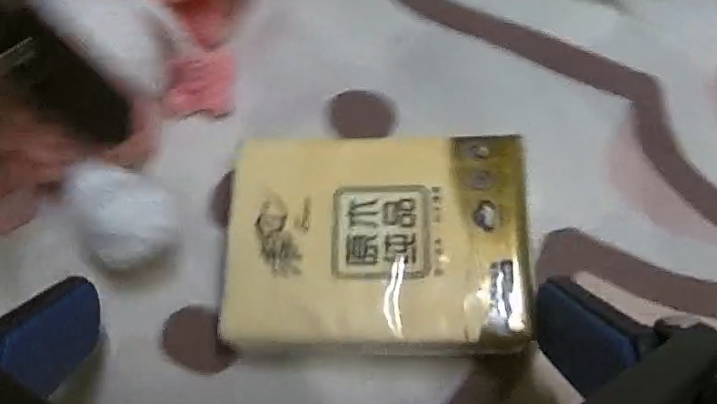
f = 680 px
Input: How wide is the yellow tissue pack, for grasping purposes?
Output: Probably around 7.3 cm.
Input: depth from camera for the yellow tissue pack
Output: Approximately 15.8 cm.
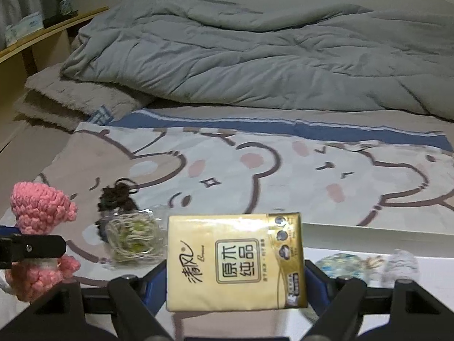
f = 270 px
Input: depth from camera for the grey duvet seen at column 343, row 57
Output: Approximately 68.9 cm.
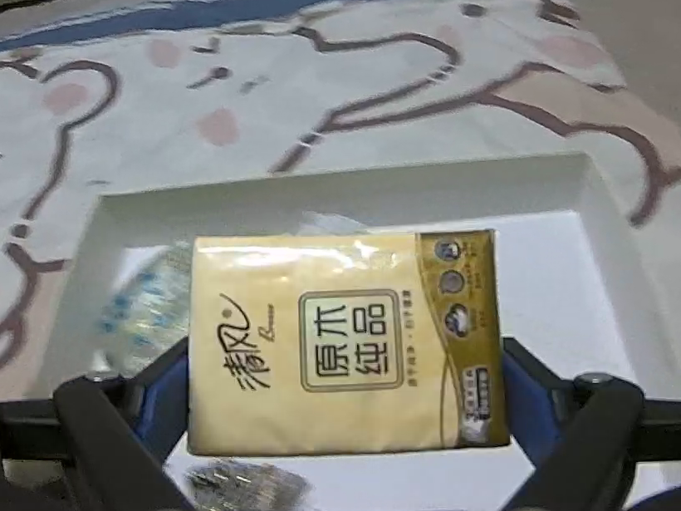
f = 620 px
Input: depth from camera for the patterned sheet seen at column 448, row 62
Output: Approximately 51.8 cm.
